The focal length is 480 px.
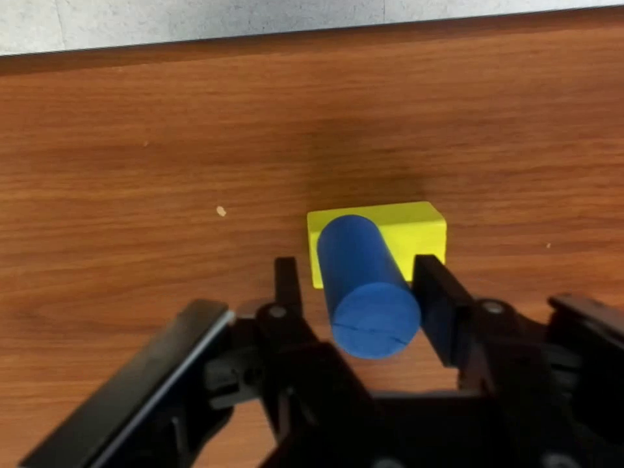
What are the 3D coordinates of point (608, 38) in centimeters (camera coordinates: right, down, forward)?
(12.4, -8.2, 20.9)

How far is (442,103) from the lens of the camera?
21.6cm

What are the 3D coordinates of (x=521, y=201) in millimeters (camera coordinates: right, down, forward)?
(100, -16, 236)

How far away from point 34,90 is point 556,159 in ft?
0.786

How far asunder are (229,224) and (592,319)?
160 millimetres

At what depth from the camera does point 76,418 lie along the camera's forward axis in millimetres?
84

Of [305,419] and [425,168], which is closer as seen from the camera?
[305,419]

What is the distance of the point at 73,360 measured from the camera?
0.865ft

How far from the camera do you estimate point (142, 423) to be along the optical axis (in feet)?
0.275

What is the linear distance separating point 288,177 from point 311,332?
0.407 feet

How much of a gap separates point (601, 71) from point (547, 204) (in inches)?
2.42

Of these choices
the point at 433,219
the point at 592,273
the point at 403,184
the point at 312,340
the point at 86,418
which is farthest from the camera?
the point at 592,273

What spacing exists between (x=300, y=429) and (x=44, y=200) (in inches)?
7.76

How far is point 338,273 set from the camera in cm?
16.0

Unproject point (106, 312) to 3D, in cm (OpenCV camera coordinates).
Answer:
(-11.2, 4.3, 25.3)

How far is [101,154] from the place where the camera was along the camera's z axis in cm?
21.9

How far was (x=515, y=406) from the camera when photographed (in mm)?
86

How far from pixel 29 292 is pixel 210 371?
0.614 feet

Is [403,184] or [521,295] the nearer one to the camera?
[403,184]

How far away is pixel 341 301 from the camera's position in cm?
14.9

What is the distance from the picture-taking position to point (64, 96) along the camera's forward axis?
0.683ft

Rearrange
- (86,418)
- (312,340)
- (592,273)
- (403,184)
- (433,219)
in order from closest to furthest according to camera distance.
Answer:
(86,418), (312,340), (433,219), (403,184), (592,273)
